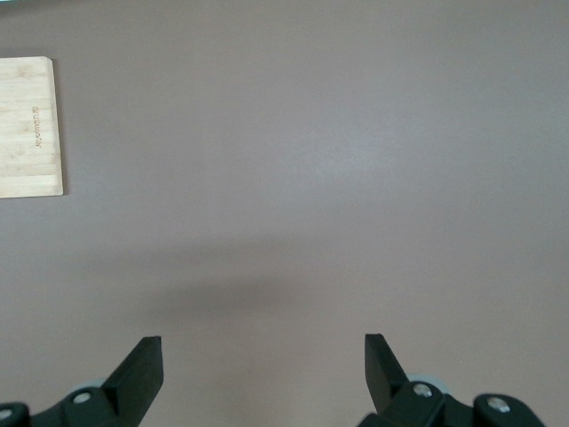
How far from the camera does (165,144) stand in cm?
60.8

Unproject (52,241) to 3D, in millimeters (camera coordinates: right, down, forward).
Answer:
(-431, 49, 625)

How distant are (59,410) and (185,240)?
530 mm

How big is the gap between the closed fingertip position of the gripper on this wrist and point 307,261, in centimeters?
45.5

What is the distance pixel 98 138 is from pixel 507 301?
78.7 centimetres

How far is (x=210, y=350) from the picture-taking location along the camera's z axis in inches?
24.84

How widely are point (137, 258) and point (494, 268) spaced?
64.2cm

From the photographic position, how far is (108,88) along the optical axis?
1.983 feet

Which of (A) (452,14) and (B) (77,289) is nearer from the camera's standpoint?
(A) (452,14)

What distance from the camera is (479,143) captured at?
0.594 m

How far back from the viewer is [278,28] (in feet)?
1.935

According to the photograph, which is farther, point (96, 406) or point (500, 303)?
point (500, 303)

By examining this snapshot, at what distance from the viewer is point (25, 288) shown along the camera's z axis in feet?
2.076

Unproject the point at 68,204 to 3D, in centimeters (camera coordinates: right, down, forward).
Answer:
(-39.6, -2.0, 62.0)

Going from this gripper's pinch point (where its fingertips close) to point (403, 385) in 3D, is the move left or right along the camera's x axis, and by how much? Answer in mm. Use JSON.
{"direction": "right", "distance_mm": 49}

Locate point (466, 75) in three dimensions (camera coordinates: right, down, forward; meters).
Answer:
(0.309, -0.240, 0.587)

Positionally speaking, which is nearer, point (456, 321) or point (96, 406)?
point (96, 406)

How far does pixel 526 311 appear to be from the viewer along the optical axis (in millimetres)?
610

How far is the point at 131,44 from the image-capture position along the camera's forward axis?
0.599 meters

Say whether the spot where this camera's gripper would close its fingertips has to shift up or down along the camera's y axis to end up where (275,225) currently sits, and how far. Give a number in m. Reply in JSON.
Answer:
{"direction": "up", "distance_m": 0.041}

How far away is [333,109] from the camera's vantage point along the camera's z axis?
0.597 metres

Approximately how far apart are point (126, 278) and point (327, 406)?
1.436 feet

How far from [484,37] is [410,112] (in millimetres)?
176

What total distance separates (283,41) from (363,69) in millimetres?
147

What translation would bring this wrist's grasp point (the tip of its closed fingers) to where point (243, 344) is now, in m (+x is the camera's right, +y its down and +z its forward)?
(-0.069, 0.178, 0.465)
